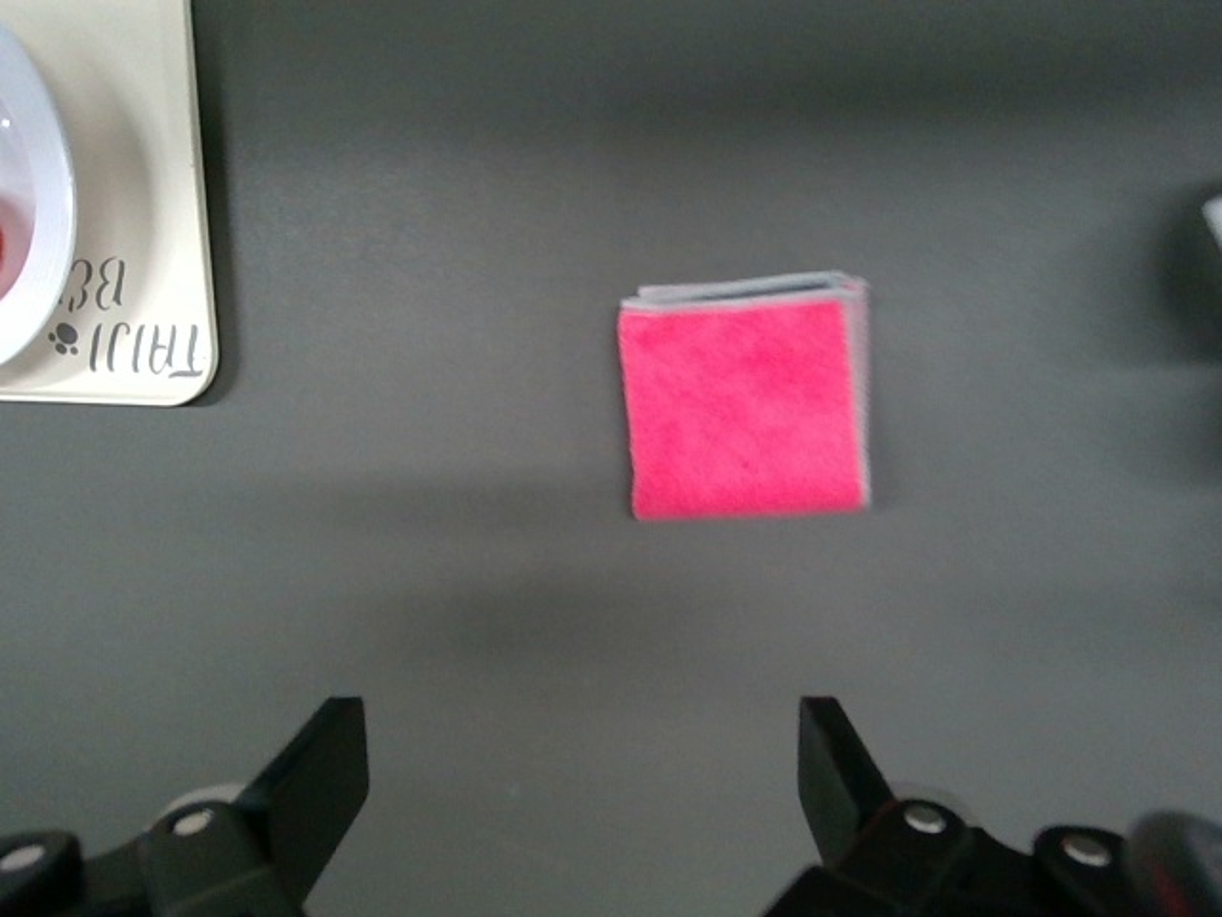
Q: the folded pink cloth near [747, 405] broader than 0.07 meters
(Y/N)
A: Y
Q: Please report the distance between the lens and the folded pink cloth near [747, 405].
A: The depth is 14.8 inches.
